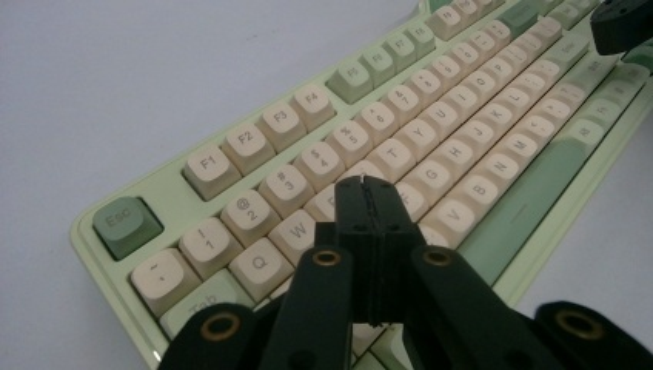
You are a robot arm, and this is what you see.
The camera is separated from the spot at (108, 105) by 20.3 cm.
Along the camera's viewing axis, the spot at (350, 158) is 15.0 cm out.
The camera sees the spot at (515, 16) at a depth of 21.6 cm.
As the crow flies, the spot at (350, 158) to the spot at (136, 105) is 14.4 cm.
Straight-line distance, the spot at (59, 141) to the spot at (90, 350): 12.1 cm.
